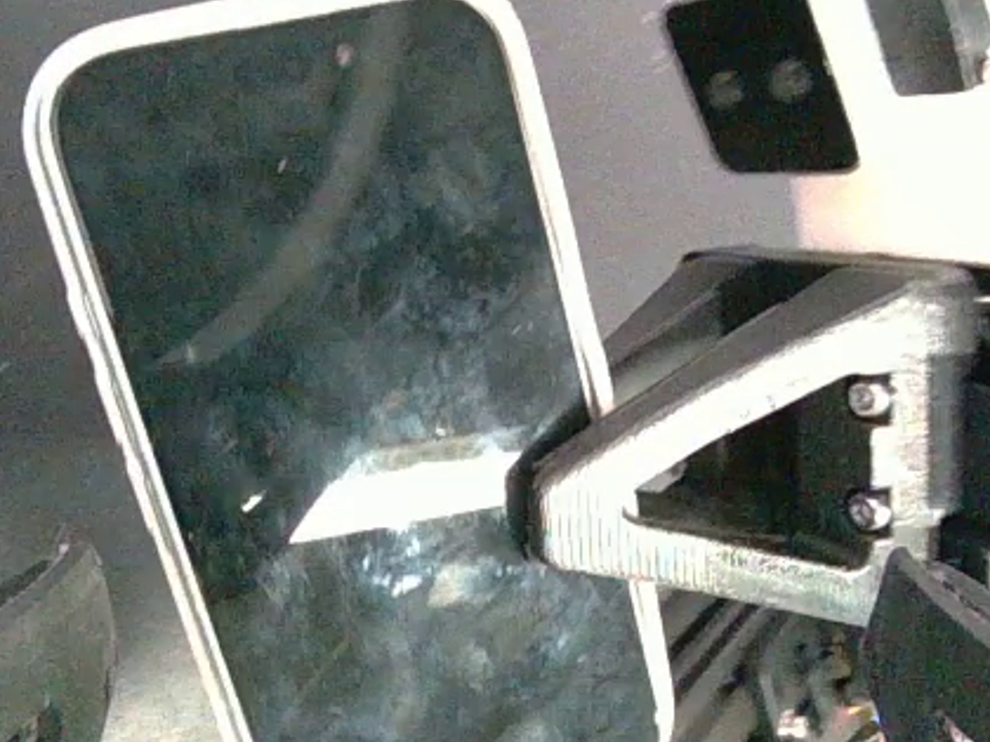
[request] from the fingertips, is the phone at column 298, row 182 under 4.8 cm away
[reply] no
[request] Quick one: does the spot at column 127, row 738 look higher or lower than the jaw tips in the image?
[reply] lower
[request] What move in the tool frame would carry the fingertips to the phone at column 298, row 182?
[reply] left by 2.9 cm, then up by 2.7 cm, then forward by 5.6 cm
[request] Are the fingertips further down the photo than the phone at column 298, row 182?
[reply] yes
